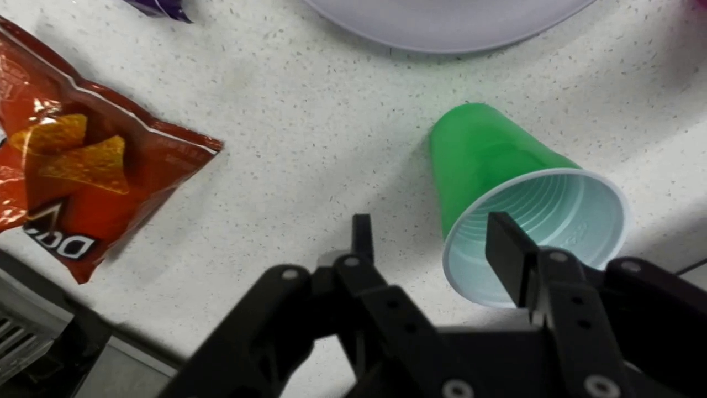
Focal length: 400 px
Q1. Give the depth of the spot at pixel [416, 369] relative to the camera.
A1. 7.4 centimeters

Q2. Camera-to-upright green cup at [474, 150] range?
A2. 22.3 centimeters

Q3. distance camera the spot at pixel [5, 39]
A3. 20.7 centimeters

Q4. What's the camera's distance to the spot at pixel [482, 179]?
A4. 19.6 centimeters

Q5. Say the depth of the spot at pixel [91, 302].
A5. 37.3 centimeters

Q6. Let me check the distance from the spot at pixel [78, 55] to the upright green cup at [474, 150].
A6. 24.5 centimeters

